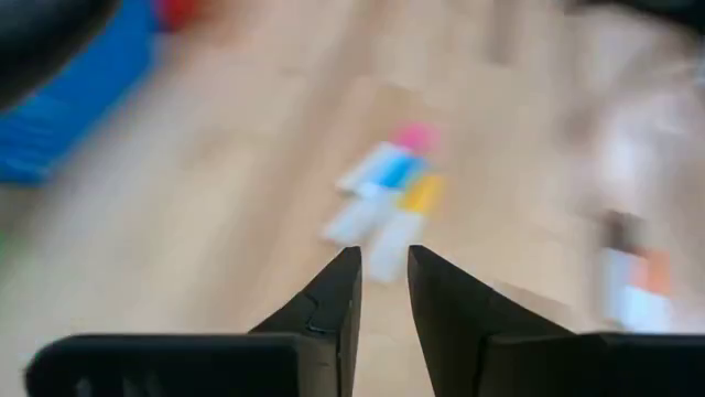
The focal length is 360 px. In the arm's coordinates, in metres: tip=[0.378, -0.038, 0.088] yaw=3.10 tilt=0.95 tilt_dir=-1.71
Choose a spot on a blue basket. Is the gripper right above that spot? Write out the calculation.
Blue basket: pixel (45, 126)
Where the gripper would land: (350, 339)
Error right in the image ~ -0.166 m
Error up in the image ~ 0.088 m
Image right, in the arm's axes = (cos(yaw), sin(yaw)) = (cos(3.10), sin(3.10)) = (-0.999, 0.042)
Image up, in the arm's axes = (-sin(yaw), cos(yaw)) = (-0.042, -0.999)
Move = error right * image right + error up * image up = -0.166 * (-0.999, 0.042) + 0.088 * (-0.042, -0.999) = (0.162, -0.095) m
Goal = tip + move = (0.378, -0.038) + (0.162, -0.095) = (0.540, -0.133) m
Distance to move = sqrt(0.162**2 + (-0.095)**2) = 0.188 m
Lined up (within 0.02 m)? 0.188 >= 0.02, so no
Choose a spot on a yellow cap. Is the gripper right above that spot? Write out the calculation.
Yellow cap: pixel (416, 202)
Where the gripper would land: (350, 339)
Error right in the image ~ 0.043 m
Error up in the image ~ 0.089 m
Image right, in the arm's axes = (cos(yaw), sin(yaw)) = (cos(3.10), sin(3.10)) = (-0.999, 0.042)
Image up, in the arm's axes = (-sin(yaw), cos(yaw)) = (-0.042, -0.999)
Move = error right * image right + error up * image up = 0.043 * (-0.999, 0.042) + 0.089 * (-0.042, -0.999) = (-0.047, -0.087) m
Goal = tip + move = (0.378, -0.038) + (-0.047, -0.087) = (0.331, -0.125) m
Distance to move = sqrt((-0.047)**2 + (-0.087)**2) = 0.099 m
Lined up (within 0.02 m)? 0.099 >= 0.02, so no
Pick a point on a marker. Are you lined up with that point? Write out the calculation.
Marker: pixel (400, 232)
Where the gripper would land: (350, 339)
Error right in the image ~ 0.030 m
Error up in the image ~ 0.065 m
Image right, in the arm's axes = (cos(yaw), sin(yaw)) = (cos(3.10), sin(3.10)) = (-0.999, 0.042)
Image up, in the arm's axes = (-sin(yaw), cos(yaw)) = (-0.042, -0.999)
Move = error right * image right + error up * image up = 0.030 * (-0.999, 0.042) + 0.065 * (-0.042, -0.999) = (-0.033, -0.064) m
Goal = tip + move = (0.378, -0.038) + (-0.033, -0.064) = (0.345, -0.102) m
Distance to move = sqrt((-0.033)**2 + (-0.064)**2) = 0.072 m
Lined up (within 0.02 m)? 0.072 >= 0.02, so no
